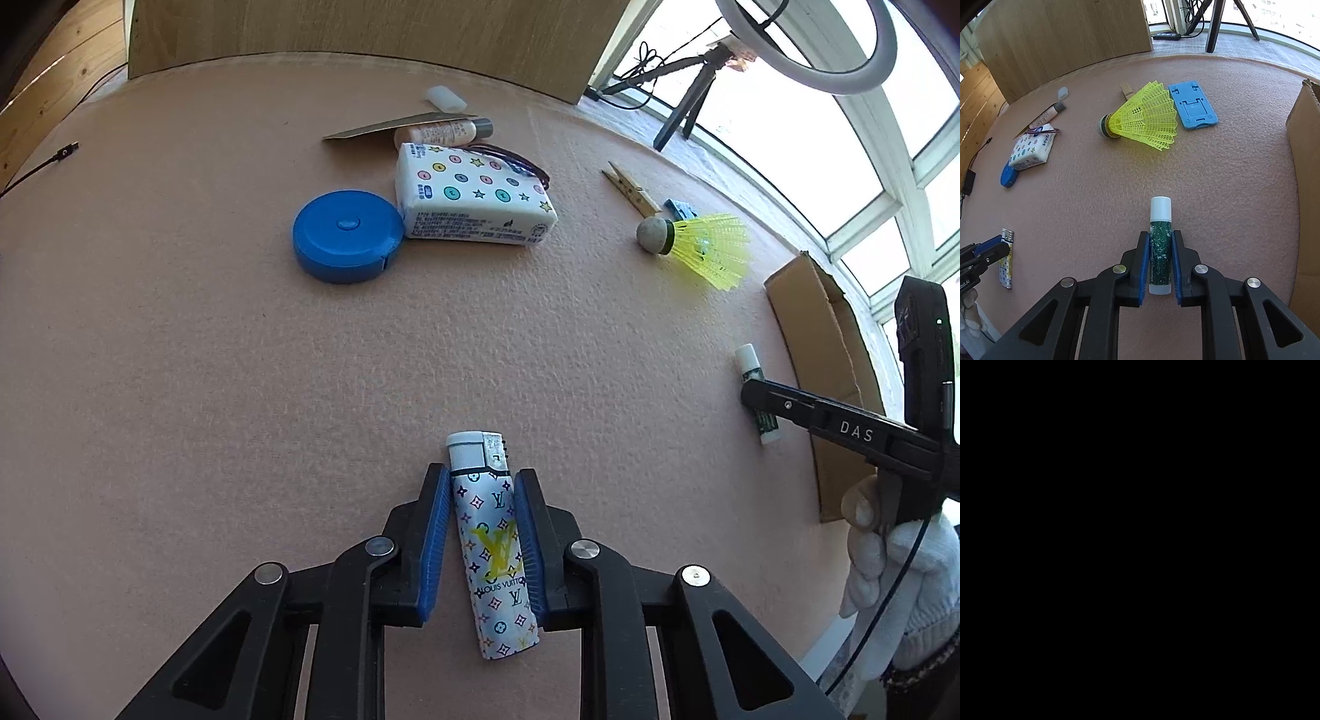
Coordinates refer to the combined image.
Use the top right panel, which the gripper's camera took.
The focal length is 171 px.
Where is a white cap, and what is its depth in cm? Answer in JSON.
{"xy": [1161, 209], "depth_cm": 11.9}
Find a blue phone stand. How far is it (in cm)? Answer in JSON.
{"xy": [1194, 103], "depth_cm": 16.2}
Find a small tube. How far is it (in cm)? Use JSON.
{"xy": [1047, 114], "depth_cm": 21.0}
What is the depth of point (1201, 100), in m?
0.163
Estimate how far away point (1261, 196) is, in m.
0.122
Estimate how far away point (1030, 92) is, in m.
0.334
